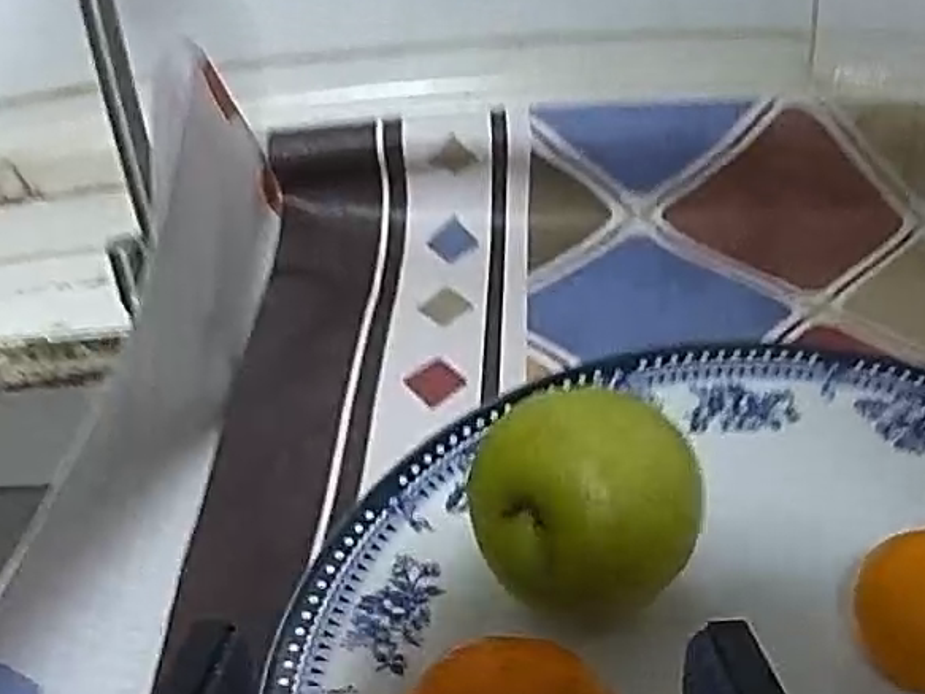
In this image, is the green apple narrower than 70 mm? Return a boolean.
True
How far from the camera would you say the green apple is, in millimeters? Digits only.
185
